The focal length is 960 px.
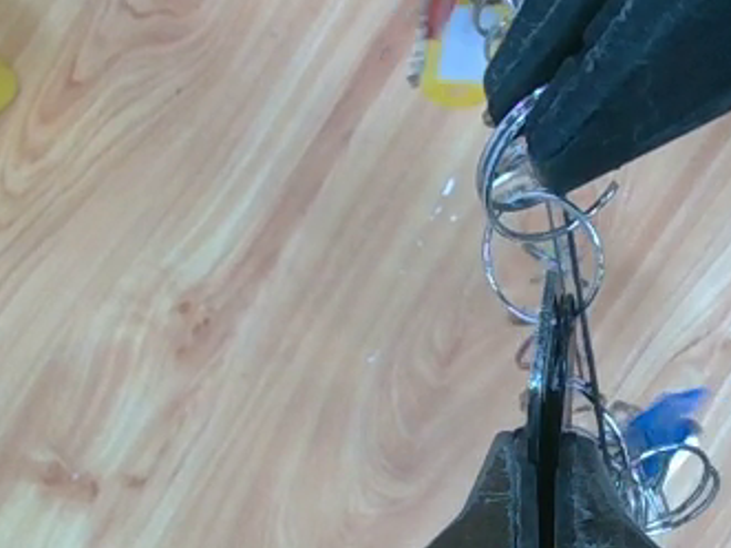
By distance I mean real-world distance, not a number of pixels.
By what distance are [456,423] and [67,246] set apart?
0.609 feet

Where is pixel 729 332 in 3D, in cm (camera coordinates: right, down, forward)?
(15.4, 2.4, 38.6)

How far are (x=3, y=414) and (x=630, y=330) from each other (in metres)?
0.275

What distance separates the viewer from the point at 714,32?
0.095 metres

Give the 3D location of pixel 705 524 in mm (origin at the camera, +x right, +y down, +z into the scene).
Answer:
(143, 107, 383)

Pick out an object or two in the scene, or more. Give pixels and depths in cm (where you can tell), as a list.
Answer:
- keys [670,423]: 38.8 cm
- small split rings [539,219]

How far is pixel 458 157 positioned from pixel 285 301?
0.317 ft

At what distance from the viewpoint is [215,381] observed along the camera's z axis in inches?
16.97

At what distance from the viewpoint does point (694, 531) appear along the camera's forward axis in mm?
384

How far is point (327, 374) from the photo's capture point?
16.58 inches

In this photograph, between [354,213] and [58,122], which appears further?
[58,122]

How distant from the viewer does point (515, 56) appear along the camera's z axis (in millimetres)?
108

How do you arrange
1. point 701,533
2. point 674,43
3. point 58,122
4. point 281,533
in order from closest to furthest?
point 674,43, point 701,533, point 281,533, point 58,122

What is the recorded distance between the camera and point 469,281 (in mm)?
411

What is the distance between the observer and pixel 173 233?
0.439m

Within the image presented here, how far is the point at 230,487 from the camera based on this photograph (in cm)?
42.7

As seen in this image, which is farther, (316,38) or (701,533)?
(316,38)

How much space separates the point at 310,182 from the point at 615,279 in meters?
0.138
